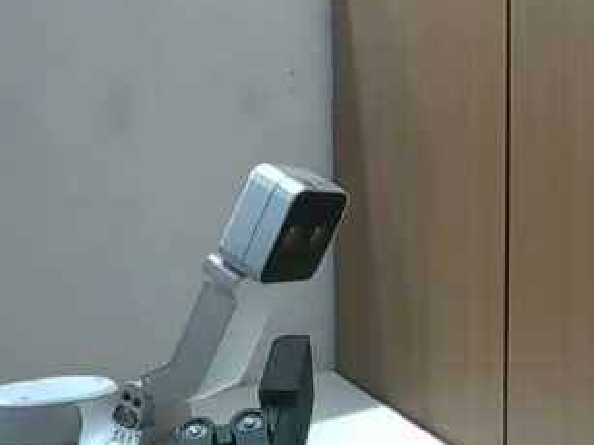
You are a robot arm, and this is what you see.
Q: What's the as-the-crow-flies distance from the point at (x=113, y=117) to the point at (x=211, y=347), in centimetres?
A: 59.1 cm.
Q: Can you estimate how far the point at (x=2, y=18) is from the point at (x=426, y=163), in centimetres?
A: 44.7 cm.
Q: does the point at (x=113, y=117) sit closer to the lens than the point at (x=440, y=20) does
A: Nope.
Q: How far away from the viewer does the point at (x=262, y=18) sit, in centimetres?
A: 89.5 cm.
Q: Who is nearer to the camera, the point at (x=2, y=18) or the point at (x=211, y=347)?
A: The point at (x=211, y=347).
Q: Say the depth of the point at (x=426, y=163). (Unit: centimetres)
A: 75.8 cm.
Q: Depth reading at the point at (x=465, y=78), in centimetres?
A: 68.3 cm.
